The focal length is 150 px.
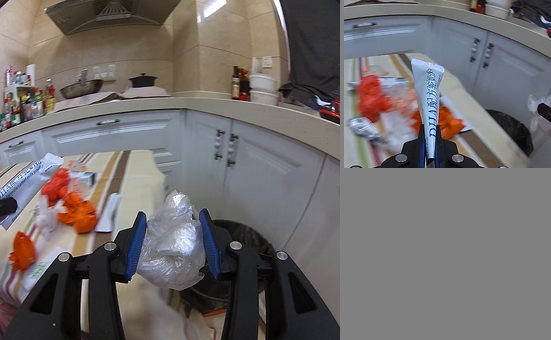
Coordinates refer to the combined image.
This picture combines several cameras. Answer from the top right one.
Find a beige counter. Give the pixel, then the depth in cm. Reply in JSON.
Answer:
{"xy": [387, 9], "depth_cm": 62.5}

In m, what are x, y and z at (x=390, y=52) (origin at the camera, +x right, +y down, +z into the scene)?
(-0.316, -0.180, 0.772)

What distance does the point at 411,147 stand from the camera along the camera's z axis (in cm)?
8.7

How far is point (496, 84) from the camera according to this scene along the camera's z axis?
64.3 cm

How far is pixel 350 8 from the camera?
0.500 m

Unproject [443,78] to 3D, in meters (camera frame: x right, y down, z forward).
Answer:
(-0.009, -0.014, 0.395)

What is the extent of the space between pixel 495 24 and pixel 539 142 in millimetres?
525

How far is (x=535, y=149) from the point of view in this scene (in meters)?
0.538

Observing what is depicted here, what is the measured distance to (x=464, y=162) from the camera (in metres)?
0.074

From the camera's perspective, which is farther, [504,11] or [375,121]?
[504,11]

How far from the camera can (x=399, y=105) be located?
0.799 feet

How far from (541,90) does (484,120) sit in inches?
14.21

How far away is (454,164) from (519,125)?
570mm

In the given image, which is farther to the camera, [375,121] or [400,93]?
[400,93]

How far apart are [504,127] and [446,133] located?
447mm

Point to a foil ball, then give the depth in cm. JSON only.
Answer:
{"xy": [364, 129], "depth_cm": 19.0}

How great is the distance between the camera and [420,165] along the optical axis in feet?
0.237

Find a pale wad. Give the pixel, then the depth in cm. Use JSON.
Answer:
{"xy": [533, 103], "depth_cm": 21.0}

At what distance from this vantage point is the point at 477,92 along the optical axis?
0.741 metres

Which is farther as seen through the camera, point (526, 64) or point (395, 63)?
point (526, 64)
